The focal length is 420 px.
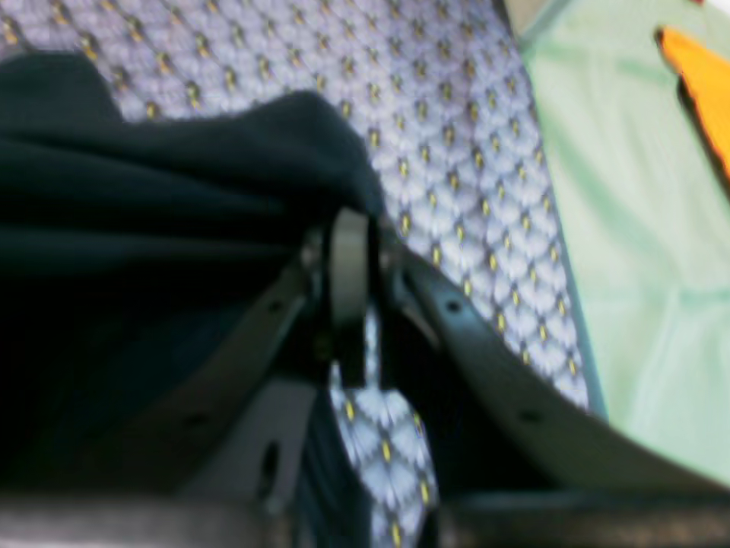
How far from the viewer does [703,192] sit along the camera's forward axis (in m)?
0.411

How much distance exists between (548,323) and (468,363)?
0.788ft

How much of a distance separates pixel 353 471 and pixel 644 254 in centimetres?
30.3

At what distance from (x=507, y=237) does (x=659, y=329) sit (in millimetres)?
157

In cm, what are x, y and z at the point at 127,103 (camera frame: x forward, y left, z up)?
(23.3, 13.3, 9.5)

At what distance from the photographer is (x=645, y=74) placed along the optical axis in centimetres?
43.6

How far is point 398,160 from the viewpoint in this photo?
0.289 meters

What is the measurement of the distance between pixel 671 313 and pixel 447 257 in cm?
21.6

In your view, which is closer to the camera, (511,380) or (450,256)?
(511,380)

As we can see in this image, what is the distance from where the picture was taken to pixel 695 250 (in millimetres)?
378

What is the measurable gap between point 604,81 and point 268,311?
451 millimetres

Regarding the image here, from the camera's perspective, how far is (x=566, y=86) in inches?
14.98

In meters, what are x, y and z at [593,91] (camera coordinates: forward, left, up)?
(0.391, -0.216, 0.172)

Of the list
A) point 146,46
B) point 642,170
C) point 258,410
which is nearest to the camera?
point 258,410

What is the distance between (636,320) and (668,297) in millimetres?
51

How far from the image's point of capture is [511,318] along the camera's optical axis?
0.273m

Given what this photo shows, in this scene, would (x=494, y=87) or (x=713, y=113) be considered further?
(x=713, y=113)

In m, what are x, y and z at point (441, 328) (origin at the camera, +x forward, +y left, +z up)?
(0.077, -0.014, -0.010)

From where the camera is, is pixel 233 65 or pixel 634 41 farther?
pixel 634 41

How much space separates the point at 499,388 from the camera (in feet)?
0.208

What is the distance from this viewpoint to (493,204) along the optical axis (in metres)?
0.302

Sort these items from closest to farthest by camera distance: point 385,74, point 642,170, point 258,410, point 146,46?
1. point 258,410
2. point 146,46
3. point 385,74
4. point 642,170

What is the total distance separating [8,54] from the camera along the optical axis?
0.217 meters
